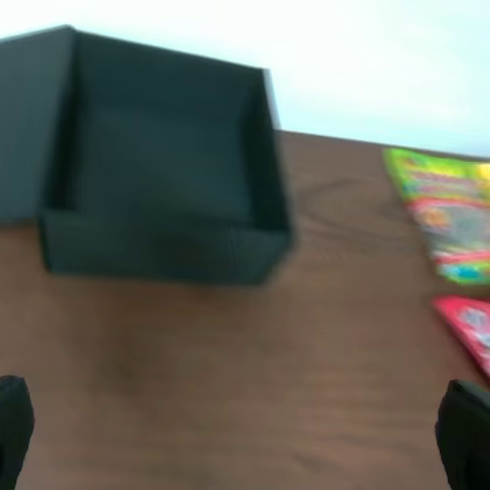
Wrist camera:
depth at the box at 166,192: 0.415 m
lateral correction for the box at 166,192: left
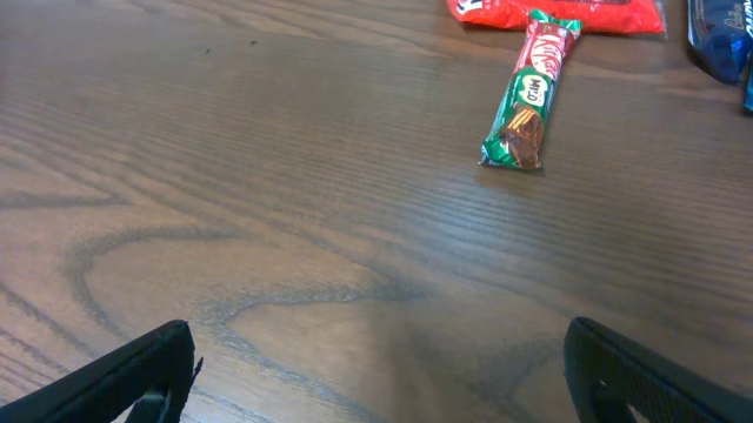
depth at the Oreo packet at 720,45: 0.240 m
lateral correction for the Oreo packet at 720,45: right
